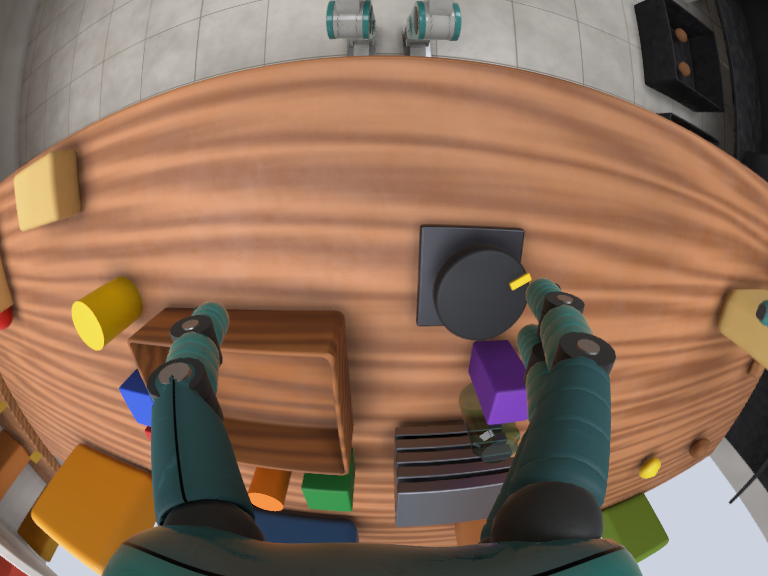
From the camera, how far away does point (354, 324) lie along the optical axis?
1.172 ft

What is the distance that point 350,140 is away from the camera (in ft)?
0.917

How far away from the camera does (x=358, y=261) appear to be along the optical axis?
1.076ft

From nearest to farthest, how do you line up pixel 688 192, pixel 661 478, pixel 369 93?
pixel 369 93 < pixel 688 192 < pixel 661 478

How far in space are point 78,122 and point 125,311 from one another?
1.653 m

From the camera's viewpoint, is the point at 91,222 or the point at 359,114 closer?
the point at 359,114

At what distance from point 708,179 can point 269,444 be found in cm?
80.3

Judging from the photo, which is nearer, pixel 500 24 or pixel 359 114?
pixel 359 114

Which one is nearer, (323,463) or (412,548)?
(412,548)

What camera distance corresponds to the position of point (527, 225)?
31.2 cm

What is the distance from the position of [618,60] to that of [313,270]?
1.588 m

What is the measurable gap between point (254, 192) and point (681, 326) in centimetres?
71.3

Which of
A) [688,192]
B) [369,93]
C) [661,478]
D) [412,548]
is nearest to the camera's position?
[412,548]

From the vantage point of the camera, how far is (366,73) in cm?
25.2

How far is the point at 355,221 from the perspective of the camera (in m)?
0.311

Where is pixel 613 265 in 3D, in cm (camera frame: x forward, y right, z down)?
(32.9, 30.7, -3.0)

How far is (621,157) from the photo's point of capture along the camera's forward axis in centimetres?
27.5

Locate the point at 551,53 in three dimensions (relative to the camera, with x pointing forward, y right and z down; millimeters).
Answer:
(843, 672, -941)

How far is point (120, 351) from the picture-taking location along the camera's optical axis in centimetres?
38.3

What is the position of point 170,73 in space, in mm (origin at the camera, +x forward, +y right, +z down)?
(847, -907, -911)

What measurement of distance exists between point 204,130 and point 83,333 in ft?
1.020

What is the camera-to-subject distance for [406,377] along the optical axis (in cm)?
38.8

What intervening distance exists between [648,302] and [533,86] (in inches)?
14.19
